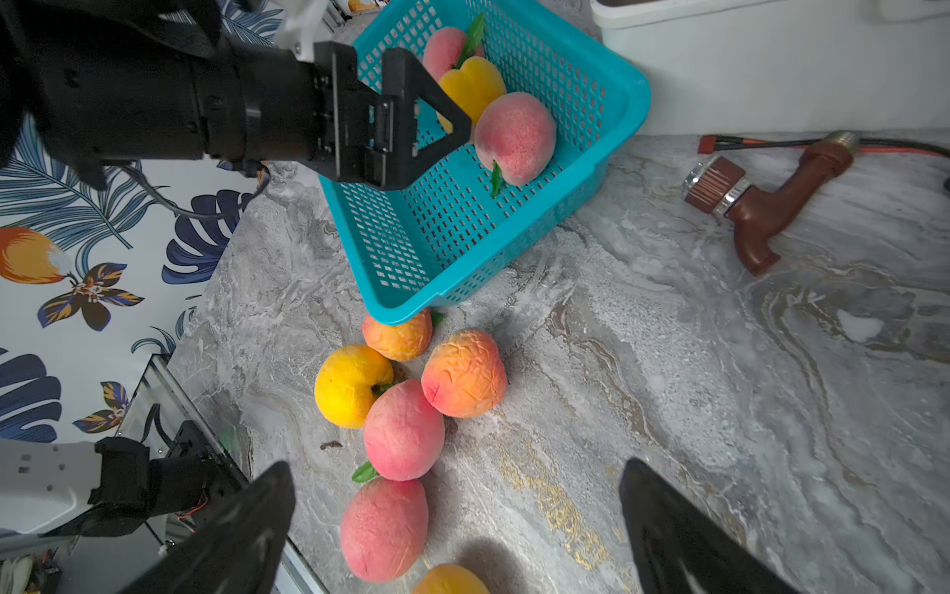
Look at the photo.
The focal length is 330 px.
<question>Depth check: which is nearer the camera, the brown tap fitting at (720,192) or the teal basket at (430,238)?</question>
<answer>The brown tap fitting.</answer>
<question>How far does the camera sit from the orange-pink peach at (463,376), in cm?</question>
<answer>27 cm.</answer>
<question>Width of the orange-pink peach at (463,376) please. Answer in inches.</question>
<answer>3 in.</answer>
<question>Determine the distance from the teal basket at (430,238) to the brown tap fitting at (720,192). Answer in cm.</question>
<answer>28 cm.</answer>
